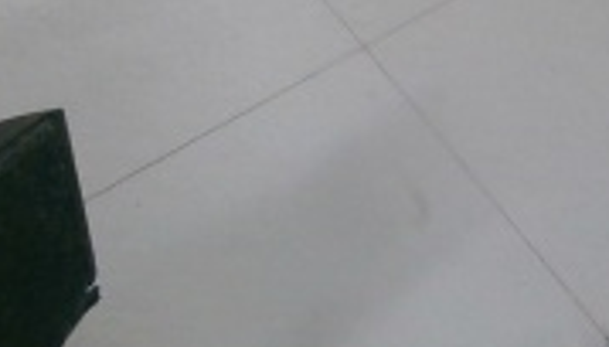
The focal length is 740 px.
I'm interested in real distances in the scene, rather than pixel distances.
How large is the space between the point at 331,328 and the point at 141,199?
0.055 meters

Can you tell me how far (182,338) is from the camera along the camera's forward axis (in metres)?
0.169

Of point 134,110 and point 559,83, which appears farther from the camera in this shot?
point 559,83

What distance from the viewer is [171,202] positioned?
0.602 feet

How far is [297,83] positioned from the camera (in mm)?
205

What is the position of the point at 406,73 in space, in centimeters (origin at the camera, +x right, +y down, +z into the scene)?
(3.0, -2.9, 21.2)

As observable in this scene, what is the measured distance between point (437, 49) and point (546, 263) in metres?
0.071

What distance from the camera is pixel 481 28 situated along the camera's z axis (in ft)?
0.736

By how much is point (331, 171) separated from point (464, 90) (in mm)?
50

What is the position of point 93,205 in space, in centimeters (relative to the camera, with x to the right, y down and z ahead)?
(-4.8, 0.8, 17.9)

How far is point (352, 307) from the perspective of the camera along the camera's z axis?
0.586 feet

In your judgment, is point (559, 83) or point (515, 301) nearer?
point (515, 301)

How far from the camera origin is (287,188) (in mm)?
190

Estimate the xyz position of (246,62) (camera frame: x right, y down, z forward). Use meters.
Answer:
(-0.015, -0.030, 0.205)

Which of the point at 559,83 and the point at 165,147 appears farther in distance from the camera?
the point at 559,83

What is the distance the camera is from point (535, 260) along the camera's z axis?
0.193 metres

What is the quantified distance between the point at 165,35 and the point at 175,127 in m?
0.028

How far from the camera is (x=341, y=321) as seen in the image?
177 mm

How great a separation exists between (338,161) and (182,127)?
4.1 centimetres

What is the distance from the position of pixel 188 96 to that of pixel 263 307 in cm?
5.9

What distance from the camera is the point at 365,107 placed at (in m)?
0.205
